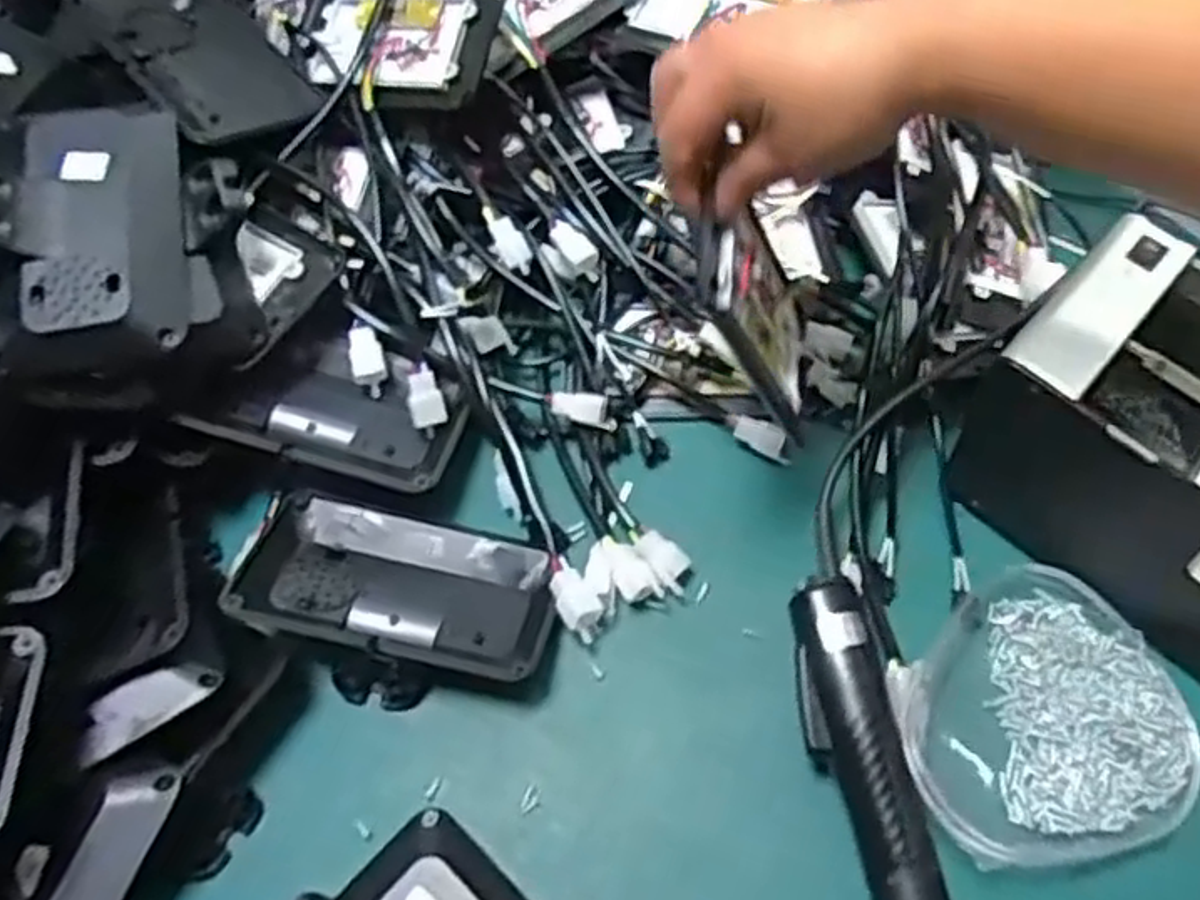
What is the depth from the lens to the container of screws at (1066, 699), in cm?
53.5
